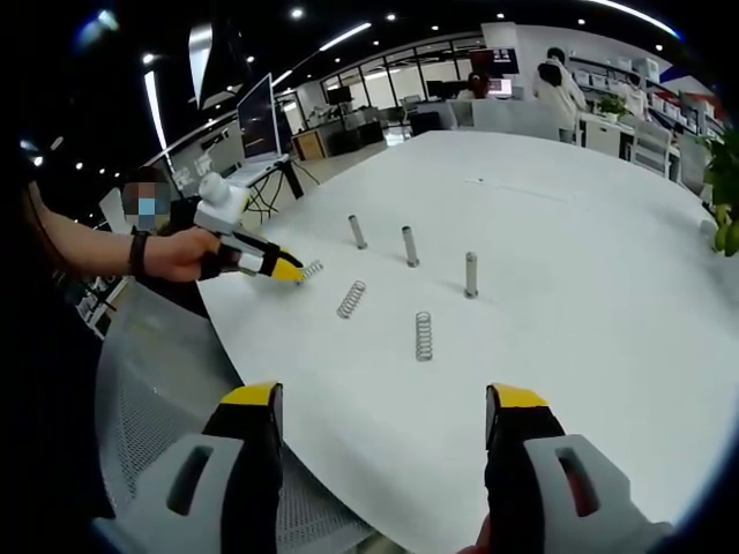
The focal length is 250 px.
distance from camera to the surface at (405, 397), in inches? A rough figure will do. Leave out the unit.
8
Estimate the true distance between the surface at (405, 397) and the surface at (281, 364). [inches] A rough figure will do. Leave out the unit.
6
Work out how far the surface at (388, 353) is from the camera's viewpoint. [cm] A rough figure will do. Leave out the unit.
25
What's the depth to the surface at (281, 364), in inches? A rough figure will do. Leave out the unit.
11
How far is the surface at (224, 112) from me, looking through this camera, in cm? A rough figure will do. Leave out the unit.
389
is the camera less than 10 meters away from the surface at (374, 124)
yes
